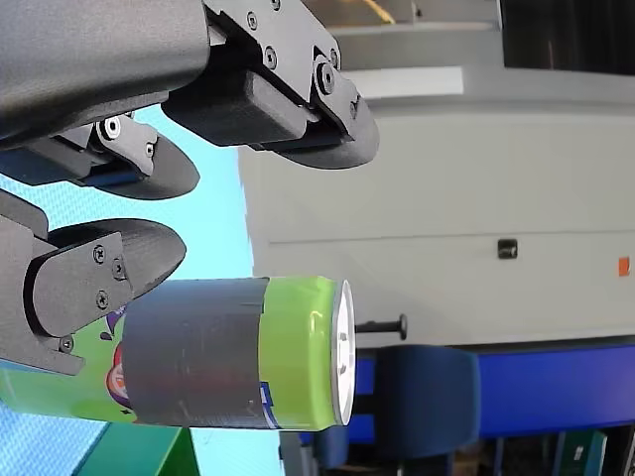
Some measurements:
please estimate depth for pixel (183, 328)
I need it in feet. The z-distance from the camera to pixel (183, 328) is 0.7 feet.
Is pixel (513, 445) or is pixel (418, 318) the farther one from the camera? When pixel (513, 445) and pixel (418, 318) are compared by camera distance, the farther is pixel (513, 445).
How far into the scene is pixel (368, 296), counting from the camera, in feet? The distance between the camera and pixel (368, 296) comes out to 7.1 feet.
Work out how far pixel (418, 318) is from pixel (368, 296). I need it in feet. The direct distance between pixel (418, 318) and pixel (368, 296) works out to 0.6 feet.
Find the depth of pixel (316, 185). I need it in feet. The distance between the lens and pixel (316, 185) is 6.6 feet.
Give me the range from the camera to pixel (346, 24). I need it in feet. The distance from the camera to pixel (346, 24) is 8.1 feet.
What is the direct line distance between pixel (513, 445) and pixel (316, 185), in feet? The Euclidean distance from pixel (513, 445) to pixel (316, 185) measures 5.9 feet.
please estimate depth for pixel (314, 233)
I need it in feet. The camera is separated from pixel (314, 233) by 6.9 feet.
